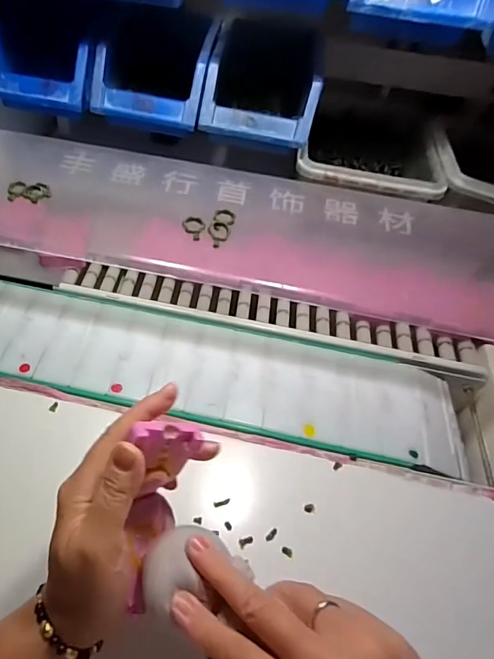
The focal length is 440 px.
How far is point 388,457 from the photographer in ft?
1.430

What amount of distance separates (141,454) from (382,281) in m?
0.367

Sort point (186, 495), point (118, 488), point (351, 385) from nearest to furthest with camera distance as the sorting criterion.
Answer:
point (118, 488) < point (186, 495) < point (351, 385)

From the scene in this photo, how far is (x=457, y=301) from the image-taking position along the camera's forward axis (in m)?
0.549

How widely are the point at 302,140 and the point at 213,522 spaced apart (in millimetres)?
401

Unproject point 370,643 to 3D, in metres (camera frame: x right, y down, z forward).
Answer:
(0.056, 0.151, 0.218)

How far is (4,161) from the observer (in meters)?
0.520

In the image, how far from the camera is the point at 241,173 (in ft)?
1.702

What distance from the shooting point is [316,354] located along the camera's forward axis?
0.490 meters

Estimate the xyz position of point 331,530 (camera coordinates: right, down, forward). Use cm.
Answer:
(6.7, 17.5, 39.1)

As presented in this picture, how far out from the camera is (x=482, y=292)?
560 millimetres

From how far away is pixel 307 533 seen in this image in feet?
1.246

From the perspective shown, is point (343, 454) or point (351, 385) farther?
point (351, 385)

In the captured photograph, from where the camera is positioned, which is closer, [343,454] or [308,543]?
[308,543]

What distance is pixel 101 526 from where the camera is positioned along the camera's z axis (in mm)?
217

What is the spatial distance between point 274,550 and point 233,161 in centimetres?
57.9

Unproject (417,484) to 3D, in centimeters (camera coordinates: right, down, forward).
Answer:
(15.1, 14.7, 43.9)

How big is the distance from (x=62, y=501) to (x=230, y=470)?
0.191 m

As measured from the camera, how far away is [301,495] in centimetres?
39.8

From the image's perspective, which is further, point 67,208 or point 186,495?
point 67,208

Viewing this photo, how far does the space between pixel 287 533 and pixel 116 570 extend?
0.615 ft

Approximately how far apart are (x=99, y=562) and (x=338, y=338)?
37.1cm

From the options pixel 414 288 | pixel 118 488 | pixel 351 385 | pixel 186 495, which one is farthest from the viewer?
pixel 414 288
